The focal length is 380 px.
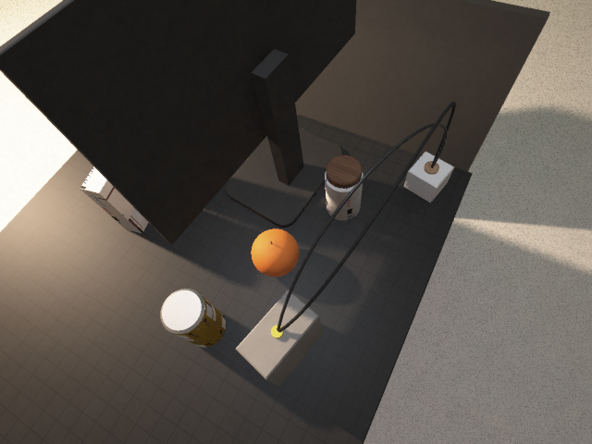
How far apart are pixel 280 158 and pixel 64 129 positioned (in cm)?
38.5

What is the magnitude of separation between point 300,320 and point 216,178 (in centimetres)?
24.7

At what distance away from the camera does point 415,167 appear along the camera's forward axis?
27.06 inches

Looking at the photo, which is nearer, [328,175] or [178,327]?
[178,327]

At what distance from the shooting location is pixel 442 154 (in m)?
1.11

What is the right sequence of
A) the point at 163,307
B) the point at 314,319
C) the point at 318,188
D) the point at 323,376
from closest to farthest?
the point at 314,319 < the point at 163,307 < the point at 323,376 < the point at 318,188

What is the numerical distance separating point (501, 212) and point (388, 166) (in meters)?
0.82

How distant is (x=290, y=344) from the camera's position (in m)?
0.50

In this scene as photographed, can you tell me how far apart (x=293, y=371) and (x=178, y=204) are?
12.47 inches

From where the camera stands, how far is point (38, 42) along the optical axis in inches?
11.41

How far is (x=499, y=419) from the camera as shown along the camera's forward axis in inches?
42.03

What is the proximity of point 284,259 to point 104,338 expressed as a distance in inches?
13.69

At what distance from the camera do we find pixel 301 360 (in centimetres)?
60.5

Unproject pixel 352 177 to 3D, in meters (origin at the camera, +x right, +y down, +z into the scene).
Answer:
(0.092, -0.073, 0.607)

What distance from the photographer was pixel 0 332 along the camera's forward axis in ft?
2.24

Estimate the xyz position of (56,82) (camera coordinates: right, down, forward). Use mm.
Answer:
(-201, -117, 315)

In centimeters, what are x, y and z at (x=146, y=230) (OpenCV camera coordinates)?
(-29.8, 1.8, 75.0)

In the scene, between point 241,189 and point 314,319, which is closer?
point 314,319

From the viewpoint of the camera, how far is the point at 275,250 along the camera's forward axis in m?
0.62

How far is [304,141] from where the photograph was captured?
2.627ft

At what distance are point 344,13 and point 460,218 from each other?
0.94 m

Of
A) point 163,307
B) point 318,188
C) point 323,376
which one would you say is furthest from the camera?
point 318,188
